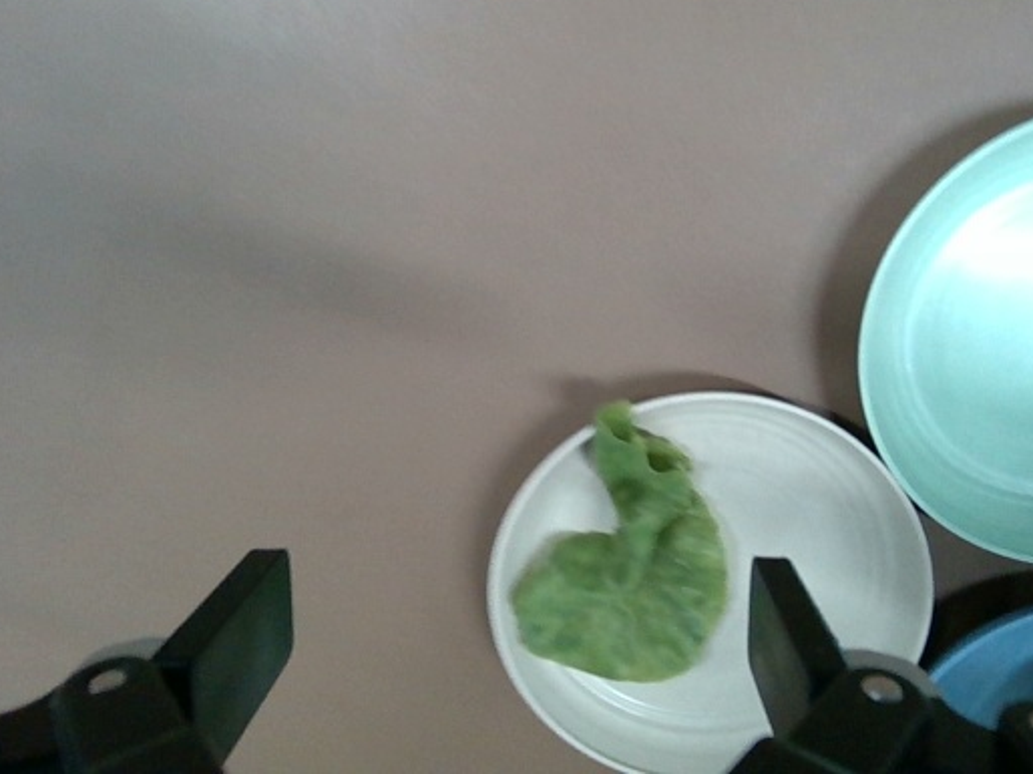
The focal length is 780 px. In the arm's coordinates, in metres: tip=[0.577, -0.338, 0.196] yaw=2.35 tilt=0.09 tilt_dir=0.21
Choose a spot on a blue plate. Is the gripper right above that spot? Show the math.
Blue plate: at (1017, 672)
Where the gripper would land: (569, 366)
Error right in the picture: about 0.207 m
Error up in the picture: about -0.147 m
Picture right, in the arm's axes = (cos(yaw), sin(yaw)) = (cos(2.35), sin(2.35)) = (-0.703, 0.711)
Picture up, in the arm's axes = (-sin(yaw), cos(yaw)) = (-0.711, -0.703)
Move = error right * picture right + error up * picture up = 0.207 * (-0.703, 0.711) + (-0.147) * (-0.711, -0.703) = (-0.041, 0.251) m
Target = tip + move = (0.577, -0.338) + (-0.041, 0.251) = (0.536, -0.087) m
Length of the move = sqrt((-0.041)^2 + 0.251^2) = 0.254 m
Lined up (within 0.02 m)? 0.254 >= 0.02, so no
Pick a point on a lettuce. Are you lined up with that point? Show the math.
Lettuce: at (622, 584)
Where the gripper would land: (569, 366)
Error right in the picture: about 0.023 m
Error up in the picture: about -0.098 m
Picture right, in the arm's axes = (cos(yaw), sin(yaw)) = (cos(2.35), sin(2.35)) = (-0.703, 0.711)
Picture up, in the arm's axes = (-sin(yaw), cos(yaw)) = (-0.711, -0.703)
Move = error right * picture right + error up * picture up = 0.023 * (-0.703, 0.711) + (-0.098) * (-0.711, -0.703) = (0.054, 0.085) m
Target = tip + move = (0.577, -0.338) + (0.054, 0.085) = (0.631, -0.253) m
Length of the move = sqrt(0.054^2 + 0.085^2) = 0.101 m
Lined up (within 0.02 m)? 0.101 >= 0.02, so no
